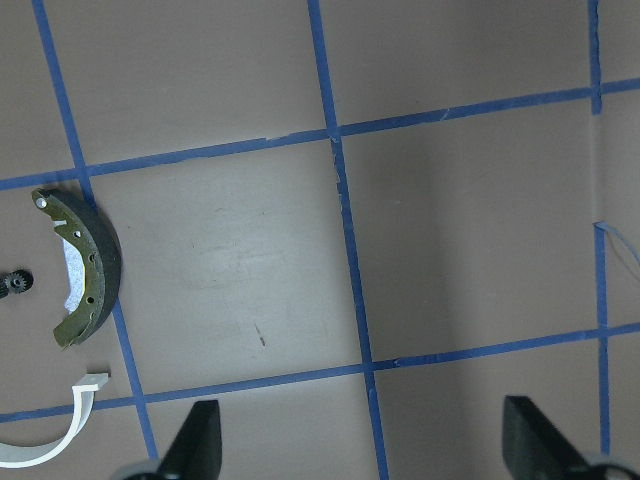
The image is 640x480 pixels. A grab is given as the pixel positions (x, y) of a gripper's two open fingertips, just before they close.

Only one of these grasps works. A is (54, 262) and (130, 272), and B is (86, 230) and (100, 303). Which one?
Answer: A

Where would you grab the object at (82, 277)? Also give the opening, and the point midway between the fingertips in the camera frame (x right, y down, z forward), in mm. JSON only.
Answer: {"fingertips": [[60, 272], [128, 270]], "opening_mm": 66, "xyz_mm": [-221, 29, 450]}

